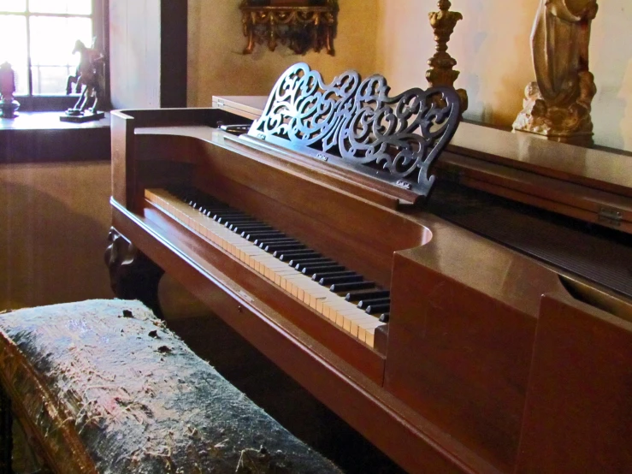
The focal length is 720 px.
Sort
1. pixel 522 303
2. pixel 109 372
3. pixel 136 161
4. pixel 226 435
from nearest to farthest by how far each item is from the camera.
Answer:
pixel 522 303, pixel 226 435, pixel 109 372, pixel 136 161

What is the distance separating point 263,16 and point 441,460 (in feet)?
8.28

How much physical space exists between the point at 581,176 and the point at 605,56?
108 cm

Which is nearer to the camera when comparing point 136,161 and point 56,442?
point 56,442

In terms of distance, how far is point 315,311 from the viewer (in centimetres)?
151

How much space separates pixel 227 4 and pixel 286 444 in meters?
2.46

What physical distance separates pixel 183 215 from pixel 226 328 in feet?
2.84

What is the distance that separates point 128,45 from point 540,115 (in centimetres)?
210

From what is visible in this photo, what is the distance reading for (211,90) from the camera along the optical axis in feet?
11.0

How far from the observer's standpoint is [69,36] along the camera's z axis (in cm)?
353

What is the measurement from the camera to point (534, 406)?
0.93 meters

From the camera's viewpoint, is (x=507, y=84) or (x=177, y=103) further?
(x=177, y=103)

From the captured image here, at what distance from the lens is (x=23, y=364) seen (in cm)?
162

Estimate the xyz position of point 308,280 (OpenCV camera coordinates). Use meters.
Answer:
(-0.02, 0.10, 1.64)

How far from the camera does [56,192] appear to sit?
10.6ft

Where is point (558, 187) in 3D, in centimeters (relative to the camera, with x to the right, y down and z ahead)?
(47, -10, 141)

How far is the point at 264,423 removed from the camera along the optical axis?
132cm

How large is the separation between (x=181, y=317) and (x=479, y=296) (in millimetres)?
2326

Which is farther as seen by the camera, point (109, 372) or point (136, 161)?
point (136, 161)

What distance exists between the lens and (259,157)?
2.04 m

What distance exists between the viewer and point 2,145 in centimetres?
305

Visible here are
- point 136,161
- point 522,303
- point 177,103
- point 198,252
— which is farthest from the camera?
point 177,103

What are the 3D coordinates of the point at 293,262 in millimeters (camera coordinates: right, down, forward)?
(-53, 60, 1729)
